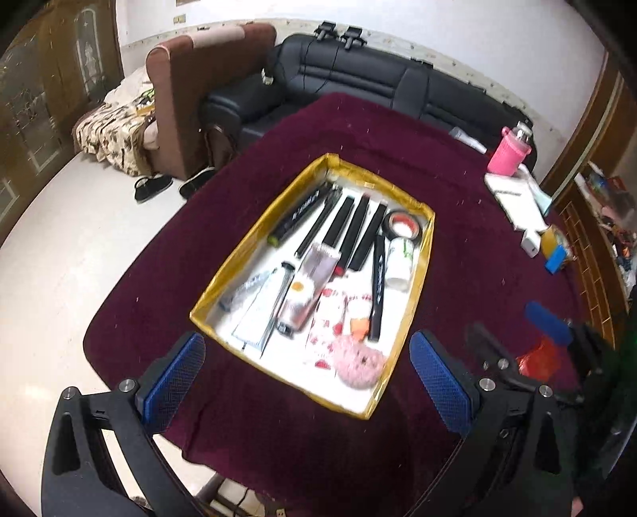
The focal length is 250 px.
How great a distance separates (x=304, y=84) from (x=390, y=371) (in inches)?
62.40

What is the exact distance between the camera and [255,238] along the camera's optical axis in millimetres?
260

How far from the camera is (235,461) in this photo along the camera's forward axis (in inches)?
6.32

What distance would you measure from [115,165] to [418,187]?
2.04 metres

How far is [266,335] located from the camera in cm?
23.1

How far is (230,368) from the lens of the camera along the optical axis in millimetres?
211

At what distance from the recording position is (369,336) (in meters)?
0.24

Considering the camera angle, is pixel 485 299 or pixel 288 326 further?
pixel 485 299

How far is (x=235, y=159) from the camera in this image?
0.37m

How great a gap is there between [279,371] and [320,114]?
54.6 centimetres

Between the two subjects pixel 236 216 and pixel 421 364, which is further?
pixel 236 216

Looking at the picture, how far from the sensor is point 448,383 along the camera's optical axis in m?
0.07

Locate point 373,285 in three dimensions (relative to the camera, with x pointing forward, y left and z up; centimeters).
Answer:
(27.5, -7.6, -2.8)

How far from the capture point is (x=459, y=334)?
0.26 meters

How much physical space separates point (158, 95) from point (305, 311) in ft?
4.38

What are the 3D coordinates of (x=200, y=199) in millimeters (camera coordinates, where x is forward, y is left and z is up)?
(318, 153, 88)

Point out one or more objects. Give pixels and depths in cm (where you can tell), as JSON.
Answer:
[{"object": "red packet", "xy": [542, 358]}, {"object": "maroon table", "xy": [470, 255], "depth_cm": 33.6}, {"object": "white bottle", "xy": [400, 259], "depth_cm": 27.5}, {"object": "gold-rimmed tray", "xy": [247, 243], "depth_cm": 24.5}, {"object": "pink round toy", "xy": [358, 364], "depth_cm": 20.0}]
